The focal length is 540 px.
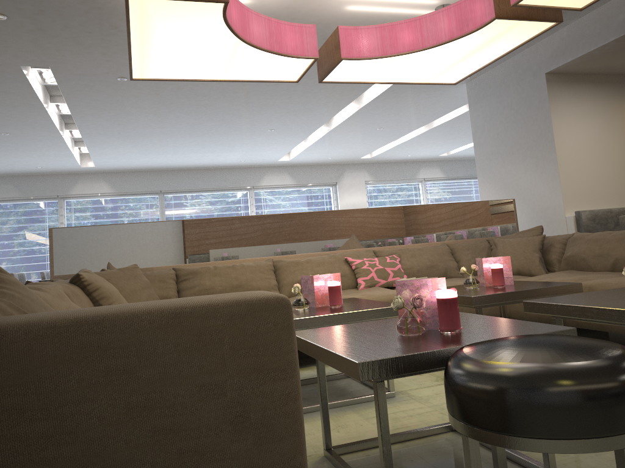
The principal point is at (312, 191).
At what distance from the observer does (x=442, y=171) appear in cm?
1207

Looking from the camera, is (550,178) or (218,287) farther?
(550,178)

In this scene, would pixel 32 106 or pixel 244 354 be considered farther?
pixel 32 106

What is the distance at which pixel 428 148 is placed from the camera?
1047cm

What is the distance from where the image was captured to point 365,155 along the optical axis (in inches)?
415

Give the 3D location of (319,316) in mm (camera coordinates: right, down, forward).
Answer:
(30, 540, 2329)

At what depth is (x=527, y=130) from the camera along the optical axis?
5.36 metres

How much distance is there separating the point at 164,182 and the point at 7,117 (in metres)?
4.24

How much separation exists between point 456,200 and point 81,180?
25.9ft

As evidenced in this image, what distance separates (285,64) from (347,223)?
143 cm

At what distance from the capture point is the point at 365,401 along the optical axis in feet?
7.91

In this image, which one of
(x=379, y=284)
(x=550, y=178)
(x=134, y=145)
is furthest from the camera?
(x=134, y=145)

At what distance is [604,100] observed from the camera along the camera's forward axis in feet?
17.3

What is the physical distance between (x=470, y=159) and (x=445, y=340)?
11.4 metres

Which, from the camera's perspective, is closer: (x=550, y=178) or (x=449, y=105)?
(x=550, y=178)

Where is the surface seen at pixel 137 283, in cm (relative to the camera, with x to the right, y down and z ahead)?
(-107, 56, 328)

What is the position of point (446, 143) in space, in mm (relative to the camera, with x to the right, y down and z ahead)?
(2498, -898, 10062)

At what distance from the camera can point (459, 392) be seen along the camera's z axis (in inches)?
44.1

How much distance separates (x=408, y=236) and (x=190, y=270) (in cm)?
181

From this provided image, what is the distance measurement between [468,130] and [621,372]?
8.41 meters

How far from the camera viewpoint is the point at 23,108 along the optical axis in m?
5.81

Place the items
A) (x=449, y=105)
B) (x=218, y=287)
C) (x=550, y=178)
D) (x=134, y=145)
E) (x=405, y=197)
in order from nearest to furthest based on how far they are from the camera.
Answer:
(x=218, y=287) < (x=550, y=178) < (x=449, y=105) < (x=134, y=145) < (x=405, y=197)

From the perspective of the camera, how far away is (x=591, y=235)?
11.9 feet
